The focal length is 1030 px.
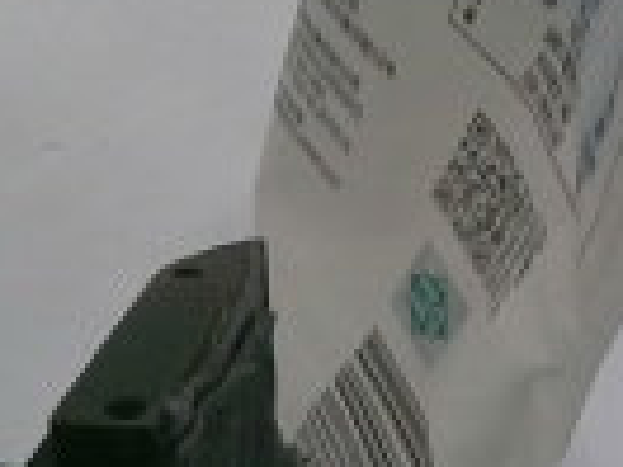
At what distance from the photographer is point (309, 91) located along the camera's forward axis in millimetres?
138

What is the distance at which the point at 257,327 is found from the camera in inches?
3.70

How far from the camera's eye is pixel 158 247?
0.20 meters

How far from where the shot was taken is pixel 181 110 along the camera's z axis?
22.0 cm

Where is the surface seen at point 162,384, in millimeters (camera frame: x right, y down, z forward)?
(-11, 11, 78)

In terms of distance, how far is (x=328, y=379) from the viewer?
0.504ft

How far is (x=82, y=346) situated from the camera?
0.18m

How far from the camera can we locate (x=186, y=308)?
9.1 centimetres

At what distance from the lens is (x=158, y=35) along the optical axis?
231 mm

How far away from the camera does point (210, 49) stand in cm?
23.1
